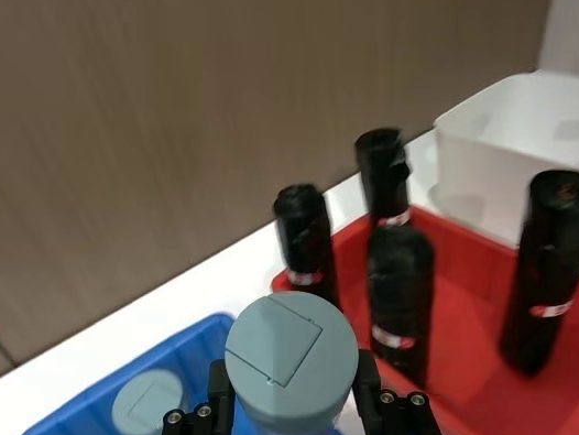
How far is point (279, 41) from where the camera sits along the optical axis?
0.488 m

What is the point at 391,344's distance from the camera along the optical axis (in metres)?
0.289

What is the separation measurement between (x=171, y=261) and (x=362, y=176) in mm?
254

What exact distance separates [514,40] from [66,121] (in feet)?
2.480

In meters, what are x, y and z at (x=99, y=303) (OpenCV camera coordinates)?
(-0.210, 0.095, 0.469)

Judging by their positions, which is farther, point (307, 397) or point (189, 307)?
point (189, 307)

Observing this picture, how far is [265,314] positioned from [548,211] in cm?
20.0

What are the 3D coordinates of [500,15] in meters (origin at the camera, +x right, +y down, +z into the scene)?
(0.347, -0.331, 0.730)

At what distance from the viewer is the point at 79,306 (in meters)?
0.455

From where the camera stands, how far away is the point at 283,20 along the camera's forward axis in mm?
481

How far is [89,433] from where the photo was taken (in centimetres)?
31.4

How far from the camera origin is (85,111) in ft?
1.272

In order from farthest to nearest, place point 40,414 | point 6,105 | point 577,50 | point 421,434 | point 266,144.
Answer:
point 577,50 → point 266,144 → point 40,414 → point 6,105 → point 421,434

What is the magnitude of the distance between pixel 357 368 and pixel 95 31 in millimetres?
356

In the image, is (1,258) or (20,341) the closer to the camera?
(1,258)

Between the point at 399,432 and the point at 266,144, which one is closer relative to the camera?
the point at 399,432

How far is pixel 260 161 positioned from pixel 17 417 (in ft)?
1.201

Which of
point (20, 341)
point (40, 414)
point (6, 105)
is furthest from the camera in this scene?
point (20, 341)

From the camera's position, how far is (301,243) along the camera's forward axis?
1.055 feet

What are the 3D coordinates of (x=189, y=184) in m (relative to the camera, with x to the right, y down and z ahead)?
(-0.112, -0.037, 0.485)

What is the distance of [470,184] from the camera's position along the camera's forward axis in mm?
482

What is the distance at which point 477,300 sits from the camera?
415 mm

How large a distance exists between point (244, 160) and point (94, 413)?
31.3 centimetres
